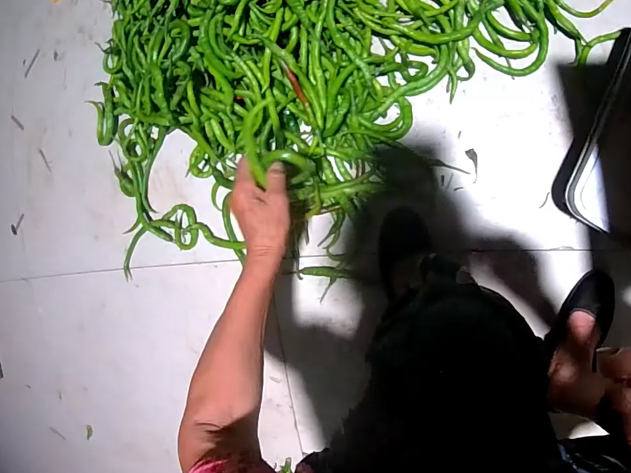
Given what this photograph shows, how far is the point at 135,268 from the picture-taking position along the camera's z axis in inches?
31.99

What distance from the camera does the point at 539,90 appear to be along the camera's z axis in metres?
0.535

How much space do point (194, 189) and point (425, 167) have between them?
1.331 ft

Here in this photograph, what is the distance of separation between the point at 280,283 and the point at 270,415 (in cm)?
27.5

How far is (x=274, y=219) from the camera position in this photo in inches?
17.93

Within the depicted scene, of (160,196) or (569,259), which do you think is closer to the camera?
(569,259)

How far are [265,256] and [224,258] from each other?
31.5 centimetres

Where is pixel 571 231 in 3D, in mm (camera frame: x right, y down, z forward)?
(398, -19, 556)

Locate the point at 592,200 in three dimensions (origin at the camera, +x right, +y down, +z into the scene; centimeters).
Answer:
(36.6, -6.1, 45.8)

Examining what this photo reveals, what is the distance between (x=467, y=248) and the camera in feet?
1.970

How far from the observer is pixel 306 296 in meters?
0.696

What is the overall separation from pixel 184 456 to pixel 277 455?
490 millimetres

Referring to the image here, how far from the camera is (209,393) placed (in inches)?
15.25

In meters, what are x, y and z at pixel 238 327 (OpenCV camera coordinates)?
(-0.083, 0.095, 0.423)

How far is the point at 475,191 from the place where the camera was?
1.938 feet

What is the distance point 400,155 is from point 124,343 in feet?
2.444

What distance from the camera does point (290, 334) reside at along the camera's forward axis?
724mm

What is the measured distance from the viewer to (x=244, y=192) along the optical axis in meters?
0.463

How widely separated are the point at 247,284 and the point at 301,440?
489 millimetres
